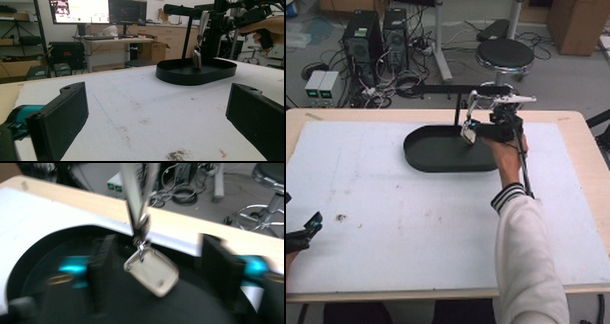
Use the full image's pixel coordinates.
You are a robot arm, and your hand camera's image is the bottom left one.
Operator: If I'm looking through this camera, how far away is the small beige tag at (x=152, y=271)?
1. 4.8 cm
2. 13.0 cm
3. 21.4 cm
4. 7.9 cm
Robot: 3
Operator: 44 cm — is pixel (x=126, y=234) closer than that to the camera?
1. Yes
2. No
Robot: 1
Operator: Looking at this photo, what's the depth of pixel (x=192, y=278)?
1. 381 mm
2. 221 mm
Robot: 2
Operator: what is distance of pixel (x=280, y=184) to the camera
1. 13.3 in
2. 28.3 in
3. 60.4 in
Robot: 2
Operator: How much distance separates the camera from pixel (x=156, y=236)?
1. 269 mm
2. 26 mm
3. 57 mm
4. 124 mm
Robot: 1
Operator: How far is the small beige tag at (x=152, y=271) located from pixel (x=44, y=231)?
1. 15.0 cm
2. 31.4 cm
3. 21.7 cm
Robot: 3
